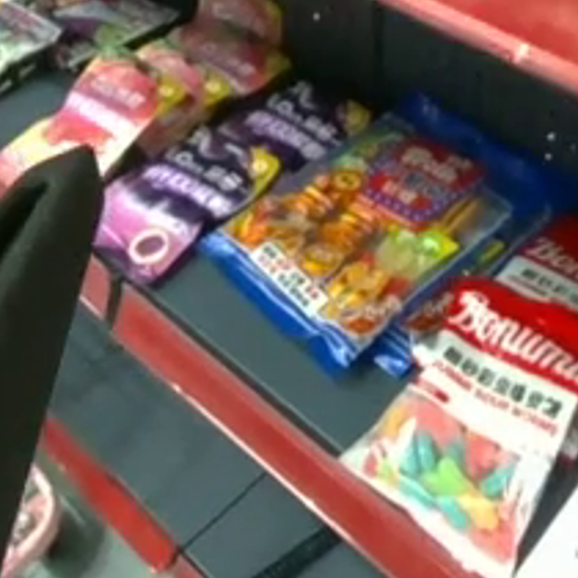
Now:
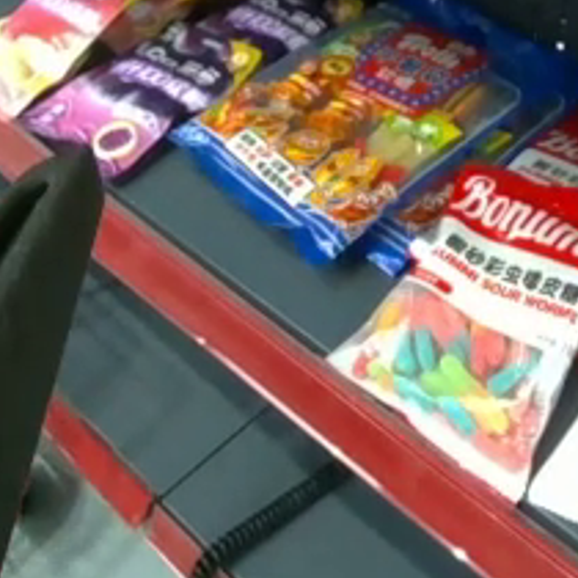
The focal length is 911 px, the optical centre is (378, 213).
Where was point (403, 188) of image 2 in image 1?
[407, 299]
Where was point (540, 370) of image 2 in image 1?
[525, 474]
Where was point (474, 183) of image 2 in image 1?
[469, 298]
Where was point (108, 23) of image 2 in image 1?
[141, 131]
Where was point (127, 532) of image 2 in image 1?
out of view
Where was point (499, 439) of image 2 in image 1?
[489, 534]
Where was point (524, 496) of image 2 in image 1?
out of view
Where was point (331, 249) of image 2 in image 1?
[344, 357]
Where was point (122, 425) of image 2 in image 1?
[145, 477]
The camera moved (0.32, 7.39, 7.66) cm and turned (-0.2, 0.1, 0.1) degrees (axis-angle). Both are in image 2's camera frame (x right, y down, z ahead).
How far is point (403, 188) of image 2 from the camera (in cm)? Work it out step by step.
In image 1: (407, 299)
Lens distortion: small
Corrected for the turn = (407, 299) rotated by (0.2, -0.1, -0.1) degrees = (406, 296)
Parallax in y = 296 − 188 = 108 px
Pixels from centre = 296 − 213 = 83 px
Depth = (focal length × move down − pixels from centre × move ahead) ÷ parallax = (911 × 7.39 − 83 × 7.66) ÷ 108 = (6732.29 − 635.78) ÷ 108 = 6096.51 ÷ 108 = 56.4 cm
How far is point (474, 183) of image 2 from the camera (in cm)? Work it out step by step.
In image 1: (469, 298)
Lens distortion: small
Corrected for the turn = (469, 298) rotated by (0.2, -0.1, -0.1) degrees = (468, 295)
Parallax in y = 295 − 183 = 112 px
Pixels from centre = 295 − 213 = 82 px
Depth = (focal length × move down − pixels from centre × move ahead) ÷ parallax = (911 × 7.39 − 82 × 7.66) ÷ 112 = (6732.29 − 628.12) ÷ 112 = 6104.17 ÷ 112 = 54.5 cm
